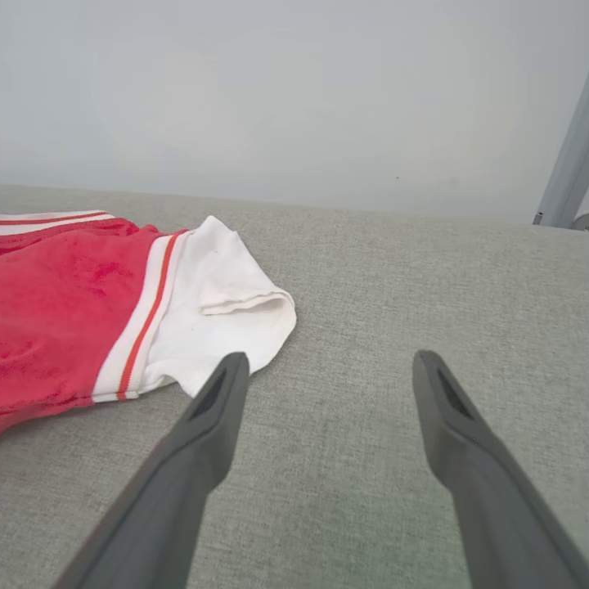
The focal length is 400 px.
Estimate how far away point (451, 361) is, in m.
0.224
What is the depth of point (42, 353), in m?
0.192
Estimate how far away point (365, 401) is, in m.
0.206
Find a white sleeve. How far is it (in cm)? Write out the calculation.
Location: (229, 316)
Endpoints: (169, 301), (285, 339)
Span in pixels = √((285 − 169)² + (339 − 301)²) = 122 px
True span ≈ 7.4 cm
Depth = focal length × true span ÷ span in pixels = 400 × 7.4 ÷ 122 = 24.3 cm
